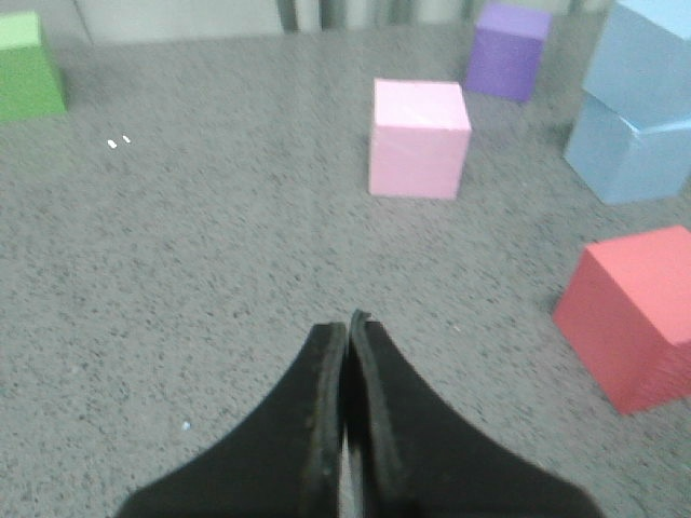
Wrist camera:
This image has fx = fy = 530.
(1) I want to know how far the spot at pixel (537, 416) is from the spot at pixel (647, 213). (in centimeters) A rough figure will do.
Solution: ~20 centimeters
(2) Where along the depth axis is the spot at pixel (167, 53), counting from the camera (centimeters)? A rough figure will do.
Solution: Maybe 53 centimeters.
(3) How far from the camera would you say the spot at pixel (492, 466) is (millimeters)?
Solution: Looks like 65 millimeters.
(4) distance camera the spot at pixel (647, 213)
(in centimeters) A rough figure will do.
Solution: Roughly 38 centimeters.
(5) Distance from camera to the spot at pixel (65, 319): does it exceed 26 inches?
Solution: No
